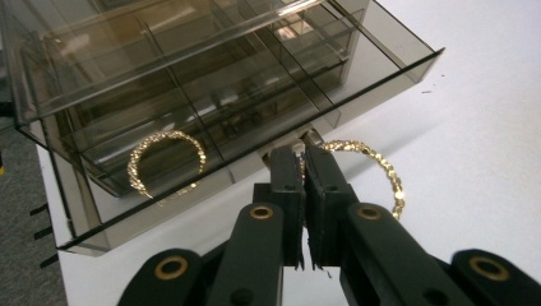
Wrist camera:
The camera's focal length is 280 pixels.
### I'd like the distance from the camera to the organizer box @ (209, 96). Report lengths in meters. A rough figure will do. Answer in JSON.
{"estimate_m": 0.19}

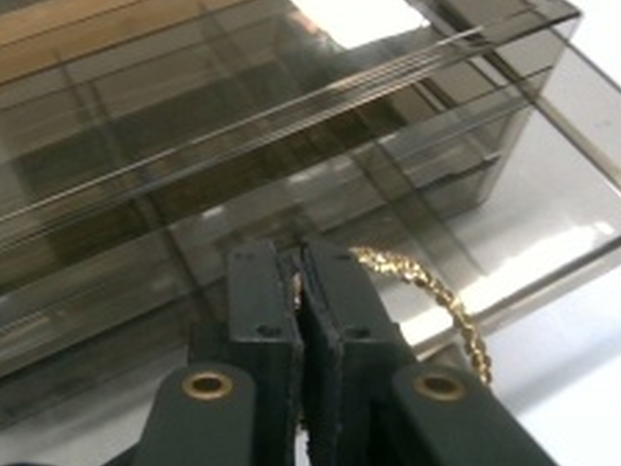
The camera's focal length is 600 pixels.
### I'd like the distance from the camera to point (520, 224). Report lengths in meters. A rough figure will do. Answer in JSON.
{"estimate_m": 0.29}

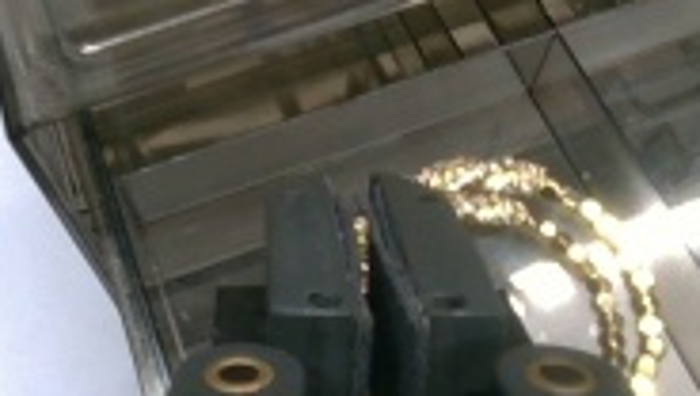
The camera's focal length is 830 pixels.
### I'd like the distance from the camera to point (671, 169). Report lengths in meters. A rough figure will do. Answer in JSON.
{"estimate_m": 0.22}

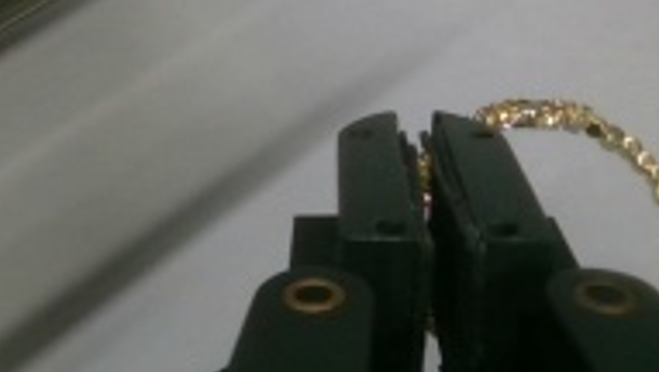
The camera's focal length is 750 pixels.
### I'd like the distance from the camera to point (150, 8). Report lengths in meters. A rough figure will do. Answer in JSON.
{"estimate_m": 0.19}

